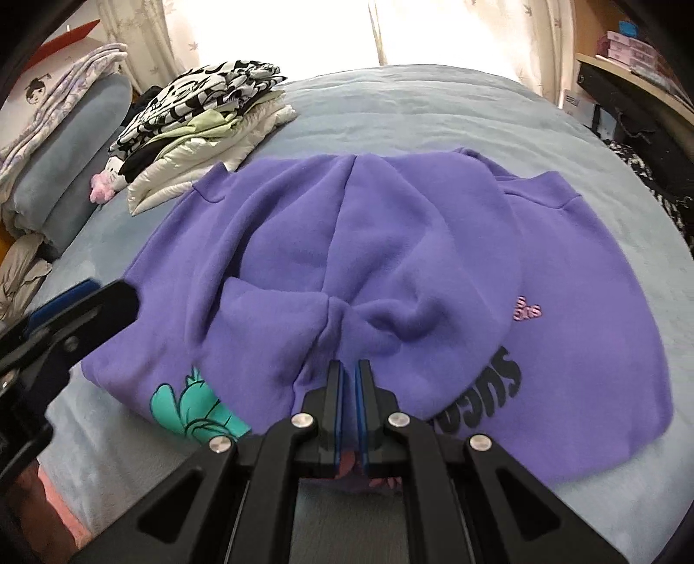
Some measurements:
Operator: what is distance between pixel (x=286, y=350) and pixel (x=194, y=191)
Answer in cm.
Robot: 25 cm.
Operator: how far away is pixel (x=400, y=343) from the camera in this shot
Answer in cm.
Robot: 12 cm.
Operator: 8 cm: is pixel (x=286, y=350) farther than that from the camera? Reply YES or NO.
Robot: YES.
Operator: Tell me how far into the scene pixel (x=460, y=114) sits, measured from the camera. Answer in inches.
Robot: 15 in.
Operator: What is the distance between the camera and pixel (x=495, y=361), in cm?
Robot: 13 cm.
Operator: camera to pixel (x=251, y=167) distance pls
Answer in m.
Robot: 0.22 m.
